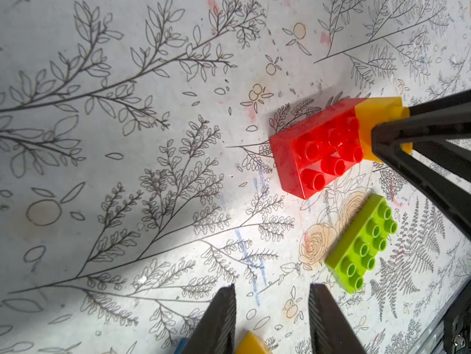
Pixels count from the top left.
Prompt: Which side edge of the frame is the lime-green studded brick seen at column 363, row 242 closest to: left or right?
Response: right

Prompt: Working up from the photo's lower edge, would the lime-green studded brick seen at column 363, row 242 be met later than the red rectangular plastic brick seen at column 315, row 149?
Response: no

